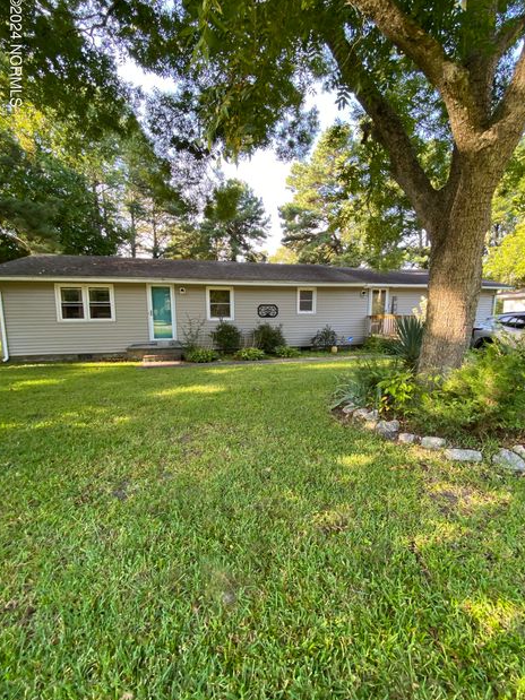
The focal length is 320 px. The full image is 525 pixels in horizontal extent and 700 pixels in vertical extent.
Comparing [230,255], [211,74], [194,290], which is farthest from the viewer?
[230,255]

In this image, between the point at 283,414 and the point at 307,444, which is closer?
the point at 307,444

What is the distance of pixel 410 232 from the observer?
804 cm

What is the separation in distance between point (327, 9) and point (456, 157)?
2.20m

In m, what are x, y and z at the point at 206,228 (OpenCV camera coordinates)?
(-4.25, -9.15, 24.46)

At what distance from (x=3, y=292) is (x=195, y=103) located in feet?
25.1

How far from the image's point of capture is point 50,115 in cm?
610

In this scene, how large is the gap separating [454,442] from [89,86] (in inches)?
290

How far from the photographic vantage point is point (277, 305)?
11802mm

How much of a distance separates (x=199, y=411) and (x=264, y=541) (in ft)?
9.34

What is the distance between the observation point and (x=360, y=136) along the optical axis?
21.6 ft

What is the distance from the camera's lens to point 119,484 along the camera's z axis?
2.70 metres

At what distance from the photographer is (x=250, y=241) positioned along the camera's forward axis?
26.3 m

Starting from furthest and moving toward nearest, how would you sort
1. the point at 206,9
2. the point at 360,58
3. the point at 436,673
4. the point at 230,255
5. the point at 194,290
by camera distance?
the point at 230,255 > the point at 194,290 > the point at 360,58 > the point at 206,9 > the point at 436,673

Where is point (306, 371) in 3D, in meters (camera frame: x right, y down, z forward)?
(1.04, 0.52, 7.66)

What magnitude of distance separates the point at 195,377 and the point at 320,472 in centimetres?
480

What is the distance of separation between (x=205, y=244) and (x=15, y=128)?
1793 cm

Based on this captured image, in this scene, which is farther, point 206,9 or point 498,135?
point 498,135

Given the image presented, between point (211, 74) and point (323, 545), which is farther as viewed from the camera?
point (211, 74)

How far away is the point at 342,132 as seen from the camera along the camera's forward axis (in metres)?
5.71

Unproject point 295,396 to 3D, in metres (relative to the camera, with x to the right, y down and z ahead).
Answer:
(0.56, 0.78, 5.37)

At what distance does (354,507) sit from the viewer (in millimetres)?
2336

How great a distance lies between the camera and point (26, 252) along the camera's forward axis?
1684 cm
